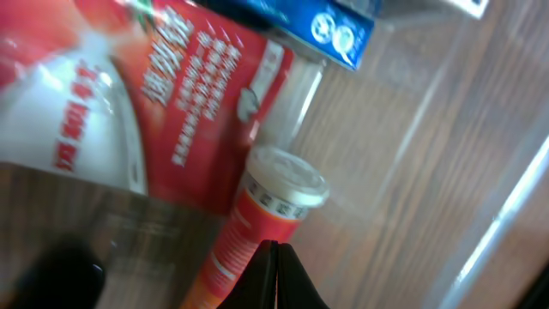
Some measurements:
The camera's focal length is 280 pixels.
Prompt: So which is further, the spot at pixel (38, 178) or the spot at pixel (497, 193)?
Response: The spot at pixel (497, 193).

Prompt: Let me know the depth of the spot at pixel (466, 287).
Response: Around 243 millimetres.

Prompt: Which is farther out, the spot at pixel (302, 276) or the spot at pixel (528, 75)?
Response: The spot at pixel (528, 75).

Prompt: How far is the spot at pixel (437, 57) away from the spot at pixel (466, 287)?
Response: Around 207 millimetres.

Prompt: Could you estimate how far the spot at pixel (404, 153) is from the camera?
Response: Around 174 millimetres.

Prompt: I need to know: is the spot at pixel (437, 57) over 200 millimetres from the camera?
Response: No.

